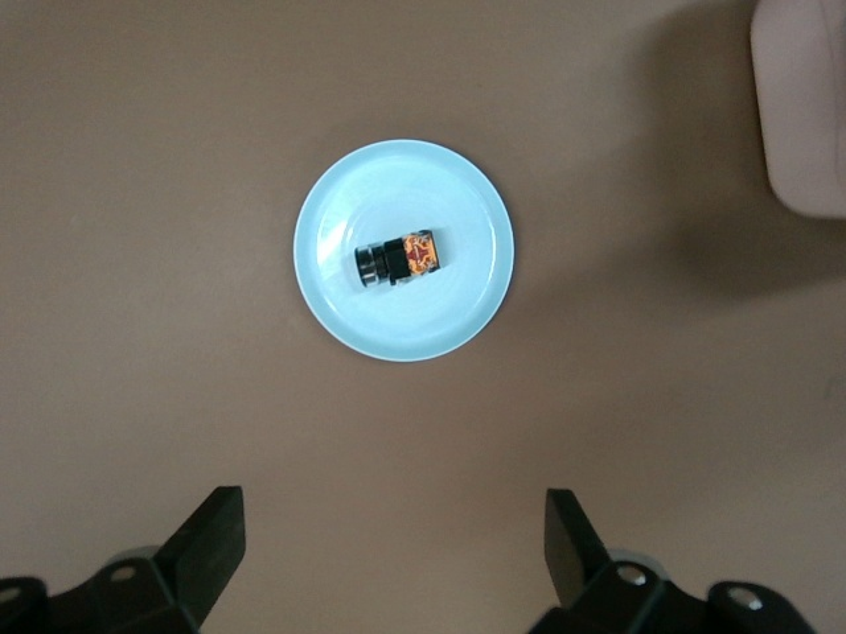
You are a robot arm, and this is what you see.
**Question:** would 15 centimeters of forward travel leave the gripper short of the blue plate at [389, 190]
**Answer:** yes

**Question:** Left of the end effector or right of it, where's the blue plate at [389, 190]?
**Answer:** Left, judging by the image.

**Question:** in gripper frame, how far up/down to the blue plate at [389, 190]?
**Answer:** Move 15.0 centimeters up.

